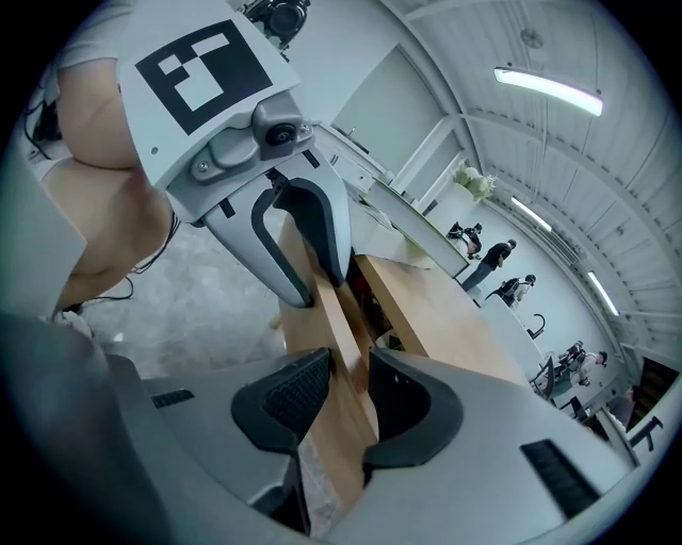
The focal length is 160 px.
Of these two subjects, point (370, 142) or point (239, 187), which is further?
point (370, 142)

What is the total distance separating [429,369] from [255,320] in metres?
0.553

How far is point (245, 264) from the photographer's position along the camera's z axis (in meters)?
0.097

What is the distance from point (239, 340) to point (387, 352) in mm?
490

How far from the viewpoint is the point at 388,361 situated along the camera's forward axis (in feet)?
0.289

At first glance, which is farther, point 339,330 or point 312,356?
point 339,330

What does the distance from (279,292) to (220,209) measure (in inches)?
2.71

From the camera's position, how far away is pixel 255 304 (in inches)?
20.47

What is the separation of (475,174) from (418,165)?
2917 mm

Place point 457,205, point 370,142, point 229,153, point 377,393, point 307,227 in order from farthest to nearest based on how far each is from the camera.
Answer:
point 370,142, point 457,205, point 307,227, point 377,393, point 229,153

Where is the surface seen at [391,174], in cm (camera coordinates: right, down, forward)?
(79.1, -178.7, 266.9)

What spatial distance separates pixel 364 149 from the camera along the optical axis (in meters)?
2.167

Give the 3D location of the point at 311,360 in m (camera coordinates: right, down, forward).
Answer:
(-0.023, 0.055, 0.090)

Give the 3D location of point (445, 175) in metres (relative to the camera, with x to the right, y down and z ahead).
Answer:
(2.145, -2.114, 2.940)

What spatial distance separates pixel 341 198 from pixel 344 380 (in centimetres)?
13.7

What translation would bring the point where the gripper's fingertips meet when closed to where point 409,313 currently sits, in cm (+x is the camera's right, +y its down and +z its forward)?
(5.9, -1.6, 2.4)

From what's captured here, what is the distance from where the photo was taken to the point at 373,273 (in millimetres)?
155

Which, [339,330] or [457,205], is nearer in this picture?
[339,330]

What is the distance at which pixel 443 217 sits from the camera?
1.419 ft

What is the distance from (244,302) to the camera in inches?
19.70

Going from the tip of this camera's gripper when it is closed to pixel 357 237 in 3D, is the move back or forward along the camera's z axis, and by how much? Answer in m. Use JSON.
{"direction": "forward", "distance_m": 0.053}

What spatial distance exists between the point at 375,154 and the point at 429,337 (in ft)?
9.659

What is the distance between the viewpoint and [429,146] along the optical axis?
2.305 meters

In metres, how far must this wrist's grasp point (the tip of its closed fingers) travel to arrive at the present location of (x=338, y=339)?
0.009

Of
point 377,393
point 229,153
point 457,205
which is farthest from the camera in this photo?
point 457,205

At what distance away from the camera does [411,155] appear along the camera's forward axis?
2497mm

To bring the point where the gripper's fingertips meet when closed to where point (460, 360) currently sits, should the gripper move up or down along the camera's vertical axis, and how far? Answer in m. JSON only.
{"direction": "down", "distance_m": 0.037}
